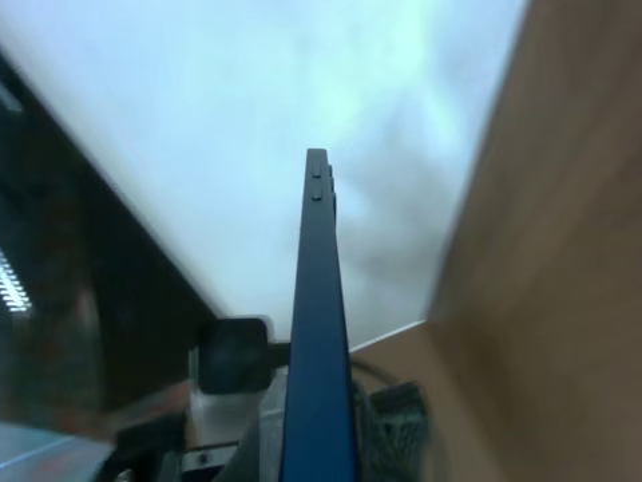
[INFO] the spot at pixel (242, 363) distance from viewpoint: 0.245 m.
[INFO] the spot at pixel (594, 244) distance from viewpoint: 0.379 m.
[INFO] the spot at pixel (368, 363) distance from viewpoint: 1.001 m.
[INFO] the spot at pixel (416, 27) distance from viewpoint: 0.345 m.
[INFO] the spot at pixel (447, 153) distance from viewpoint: 0.506 m.
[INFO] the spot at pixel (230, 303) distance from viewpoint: 0.625 m.
